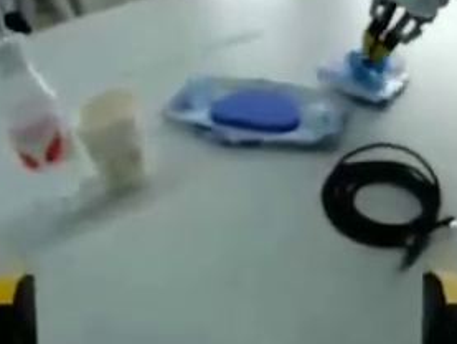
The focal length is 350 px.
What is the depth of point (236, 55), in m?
0.604
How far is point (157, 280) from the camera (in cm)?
25.1
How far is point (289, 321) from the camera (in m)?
0.213
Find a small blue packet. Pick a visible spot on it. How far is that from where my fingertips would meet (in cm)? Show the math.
Where the fingertips would meet: at (218, 266), depth ≈ 12.4 cm
Small blue packet: at (198, 103), depth ≈ 44.6 cm
Forward = object depth − fingertip depth = 44.6 − 12.4 = 32.2 cm
Right of the fingertips ≈ -3.1 cm
Down from the fingertips ≈ -8.6 cm
Distance = √(forward² + right² + down²) = √(32.2² + (-3.1)² + (-8.6)²) = 33.5 cm
